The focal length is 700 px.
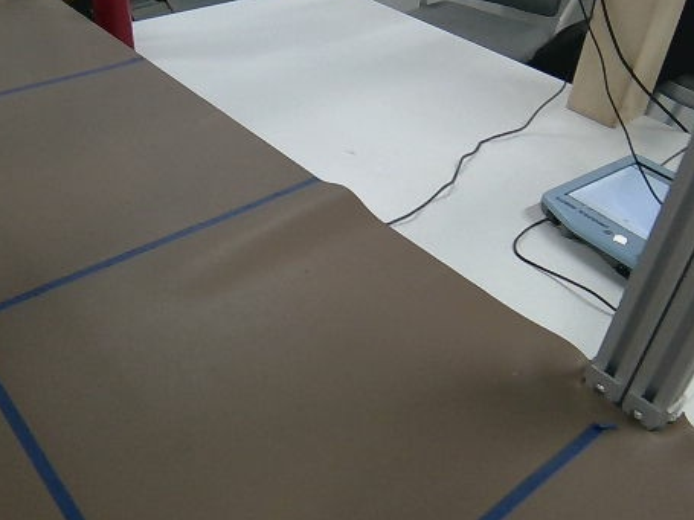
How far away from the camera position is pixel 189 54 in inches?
50.34

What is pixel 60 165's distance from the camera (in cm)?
87.7

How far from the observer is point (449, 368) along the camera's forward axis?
63.1 cm

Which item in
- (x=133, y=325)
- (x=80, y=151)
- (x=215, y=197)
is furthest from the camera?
(x=80, y=151)

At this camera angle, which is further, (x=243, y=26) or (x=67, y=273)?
(x=243, y=26)

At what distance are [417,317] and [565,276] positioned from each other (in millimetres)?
214

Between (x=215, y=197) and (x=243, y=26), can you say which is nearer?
(x=215, y=197)

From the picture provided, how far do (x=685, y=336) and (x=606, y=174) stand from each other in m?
0.498

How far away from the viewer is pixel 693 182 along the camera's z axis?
0.471m

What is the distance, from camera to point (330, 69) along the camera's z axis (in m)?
1.269

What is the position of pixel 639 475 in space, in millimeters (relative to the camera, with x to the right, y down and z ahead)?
(223, 164, 548)

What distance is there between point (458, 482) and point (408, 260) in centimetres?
29.9

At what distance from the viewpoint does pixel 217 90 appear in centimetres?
115.0

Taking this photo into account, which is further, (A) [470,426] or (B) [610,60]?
(B) [610,60]

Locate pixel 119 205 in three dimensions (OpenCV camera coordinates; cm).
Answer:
(-26.7, -6.5, 81.7)

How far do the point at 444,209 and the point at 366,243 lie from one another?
155mm

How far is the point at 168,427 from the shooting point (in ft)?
1.782

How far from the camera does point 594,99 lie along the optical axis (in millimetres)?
1131

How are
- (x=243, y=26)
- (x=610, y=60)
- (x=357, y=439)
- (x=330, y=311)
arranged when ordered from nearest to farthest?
1. (x=357, y=439)
2. (x=330, y=311)
3. (x=610, y=60)
4. (x=243, y=26)

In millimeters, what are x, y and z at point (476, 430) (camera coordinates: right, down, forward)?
(104, 138, 573)

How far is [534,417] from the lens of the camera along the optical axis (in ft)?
1.939

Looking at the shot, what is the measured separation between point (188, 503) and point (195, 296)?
24.4 centimetres

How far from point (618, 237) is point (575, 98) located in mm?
408
